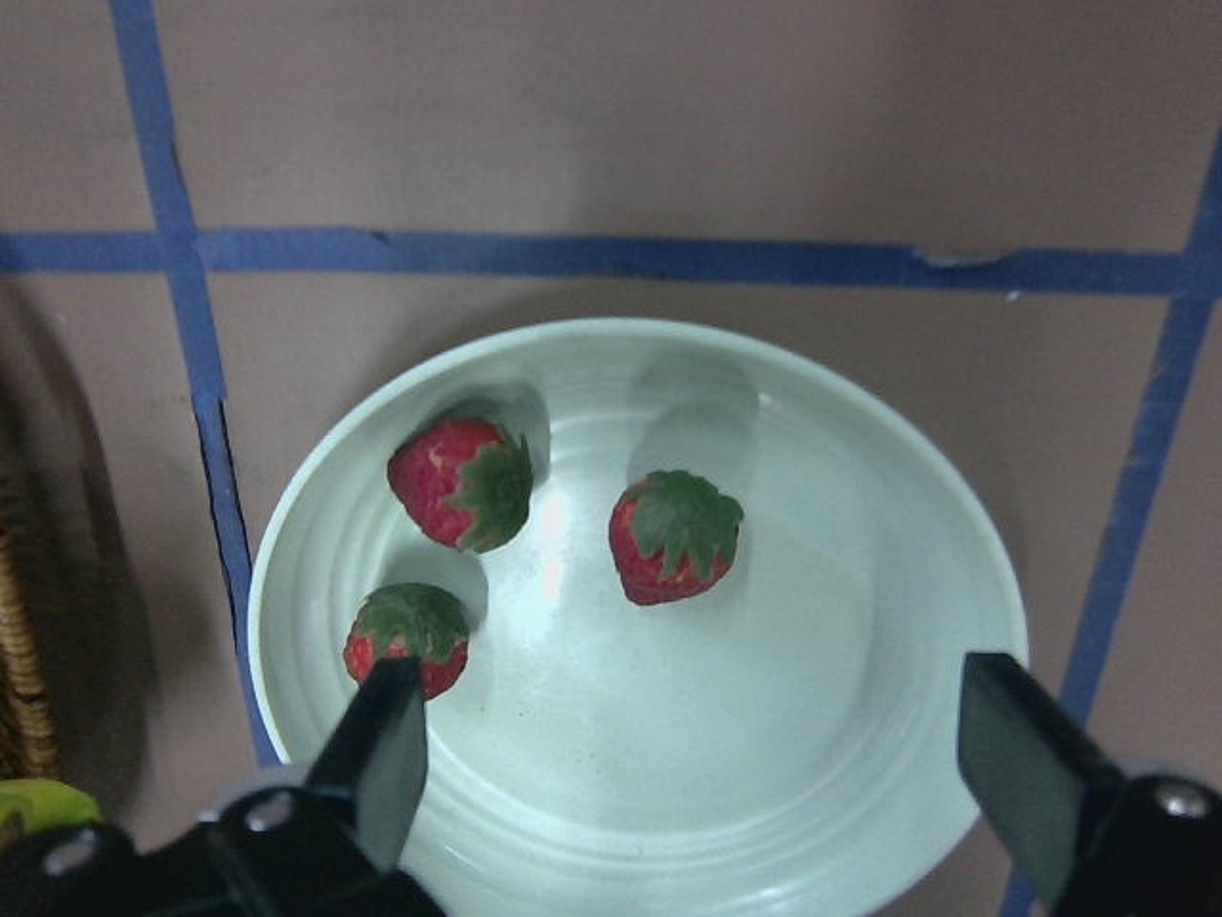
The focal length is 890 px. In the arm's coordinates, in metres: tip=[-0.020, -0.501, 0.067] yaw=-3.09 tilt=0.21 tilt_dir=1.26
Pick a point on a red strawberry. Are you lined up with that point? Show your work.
Red strawberry: pixel (673, 530)
Spot straight below the gripper: (697, 543)
Offset right in the image ≈ -0.006 m
Offset up in the image ≈ 0.002 m
Image right, in the arm's axes = (cos(yaw), sin(yaw)) = (cos(-3.09), sin(-3.09)) = (-0.999, -0.052)
Image up, in the arm's axes = (-sin(yaw), cos(yaw)) = (0.052, -0.999)
Move = offset right · image right + offset up · image up = -0.006 · (-0.999, -0.052) + 0.002 · (0.052, -0.999) = (0.006, -0.002) m
New position = tip + move = (-0.020, -0.501) + (0.006, -0.002) = (-0.014, -0.503) m
Length of the move = √(0.006² + (-0.002)²) = 0.006 m
Lined up (within 0.02 m)? 0.006 < 0.02, so yes
